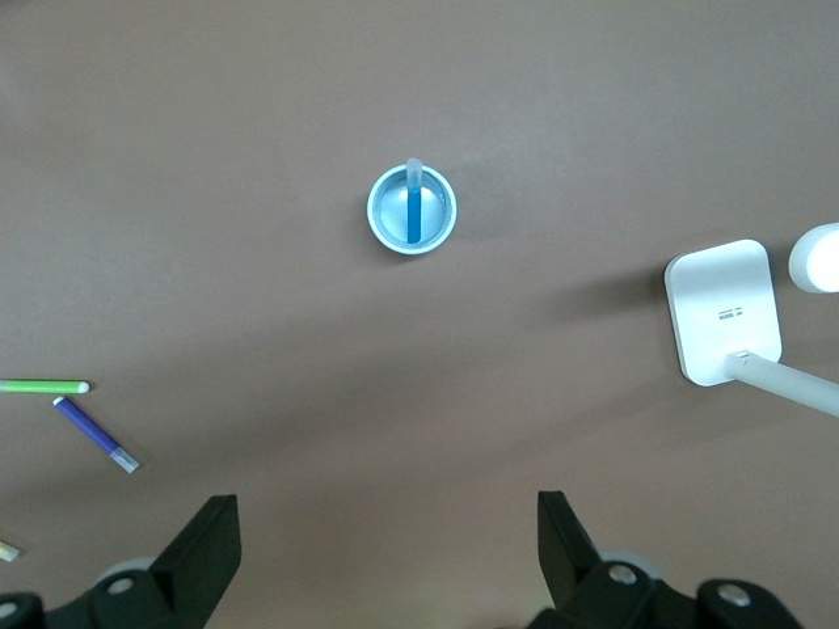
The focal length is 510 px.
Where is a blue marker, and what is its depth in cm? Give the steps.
Location: (71, 412)
Edge pixels: (57, 398), (135, 470)
Size in the image = sqrt((135 - 57)**2 + (470 - 398)**2) = 106 px
True size ~ 13.4 cm
Depth = focal length * true size / size in the image = 510 * 13.4 / 106 = 64.5 cm
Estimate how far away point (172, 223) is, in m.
0.612
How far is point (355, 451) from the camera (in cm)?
66.0
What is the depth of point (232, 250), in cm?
61.7
